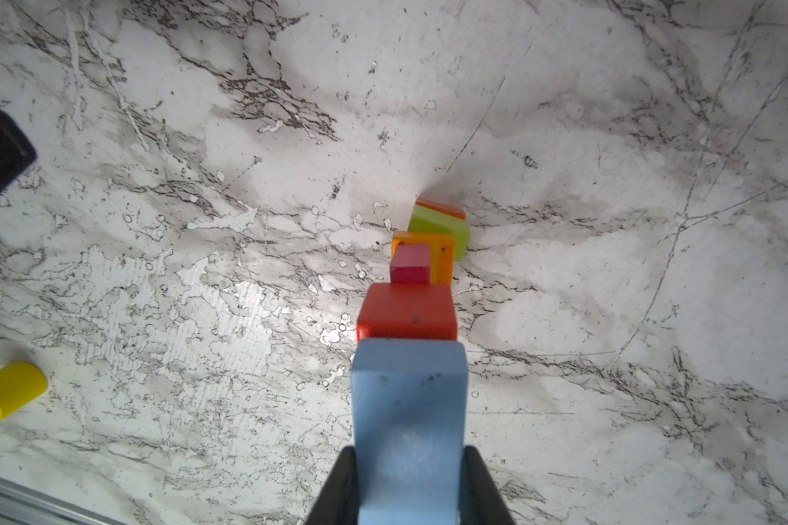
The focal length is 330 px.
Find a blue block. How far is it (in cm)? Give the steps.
Pixel: (407, 376)
Edge pixels: (356, 444), (462, 449)
Size in the image = √((462 − 356)² + (449 − 444)²) = 106 px
Real size ≈ 2.7 cm
Distance = focal length × real size / size in the image = 330 × 2.7 / 106 = 8.4 cm
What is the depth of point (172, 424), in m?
0.267
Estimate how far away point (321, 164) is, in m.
0.197
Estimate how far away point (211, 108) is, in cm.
18.9
